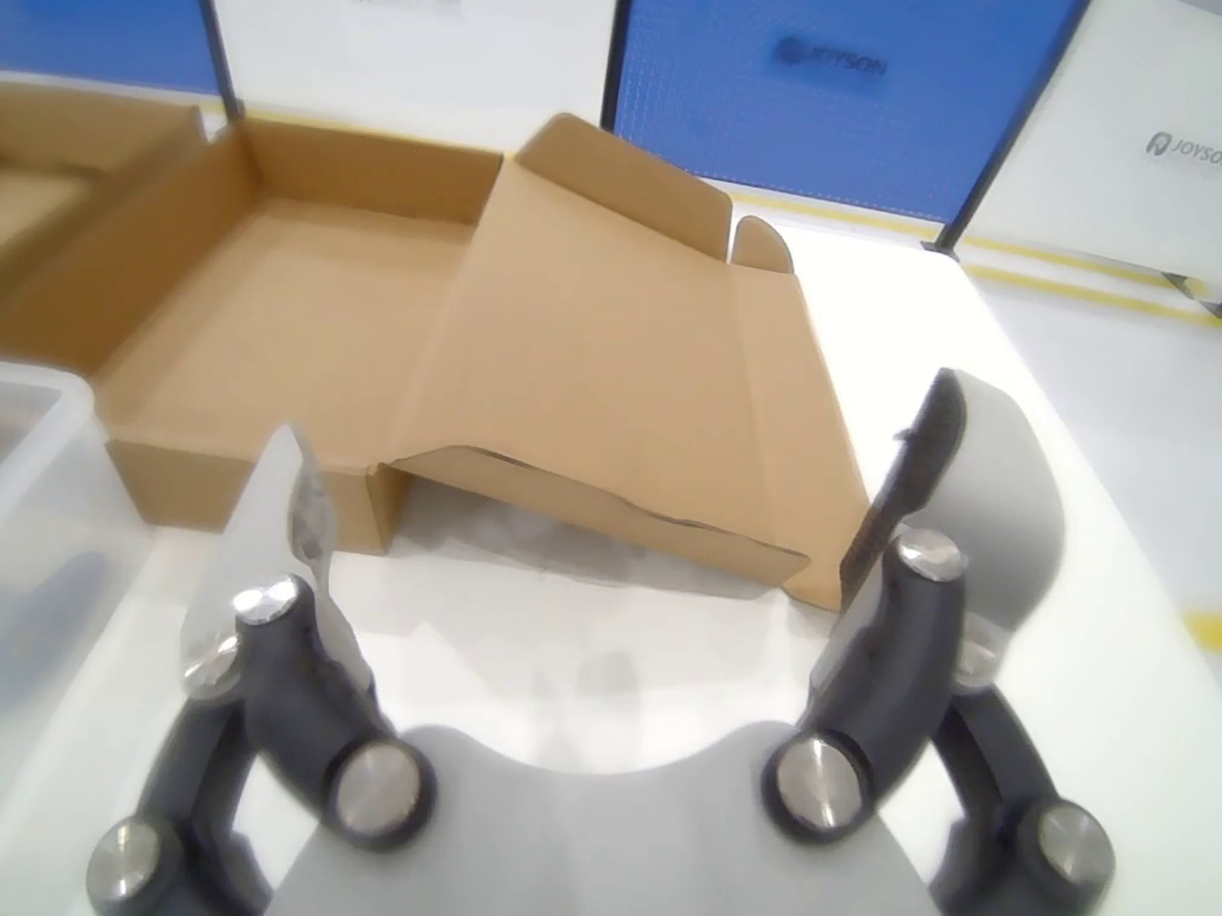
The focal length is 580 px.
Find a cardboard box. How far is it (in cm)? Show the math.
Location: (556, 331)
Edges: (29, 280), (827, 377)
Apparent span = sqrt((827 - 29)^2 + (377 - 280)^2) = 804 px
Actual span: about 48.9 cm
Depth = focal length * actual span / apparent span = 580 * 48.9 / 804 = 35.3 cm
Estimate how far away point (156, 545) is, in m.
0.273
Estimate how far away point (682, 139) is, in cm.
229.7
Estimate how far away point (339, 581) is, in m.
0.273
